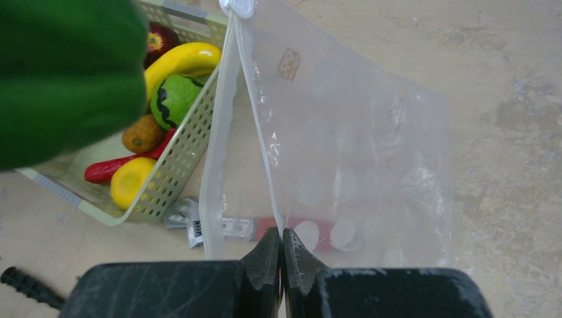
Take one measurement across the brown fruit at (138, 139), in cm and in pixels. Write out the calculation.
Real size ~ 5.1 cm
Endpoints: (127, 149), (158, 124)
Apparent size = sqrt((158 - 127)**2 + (149 - 124)**2) = 40 px
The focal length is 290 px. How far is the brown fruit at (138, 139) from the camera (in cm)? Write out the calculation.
Distance = focal length * real size / apparent size = 290 * 5.1 / 40 = 37.0 cm
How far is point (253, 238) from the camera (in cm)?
35.8
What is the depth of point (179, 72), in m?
0.402
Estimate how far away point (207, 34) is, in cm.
42.5
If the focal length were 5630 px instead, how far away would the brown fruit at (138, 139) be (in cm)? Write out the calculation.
Distance = focal length * real size / apparent size = 5630 * 5.1 / 40 = 717.8 cm
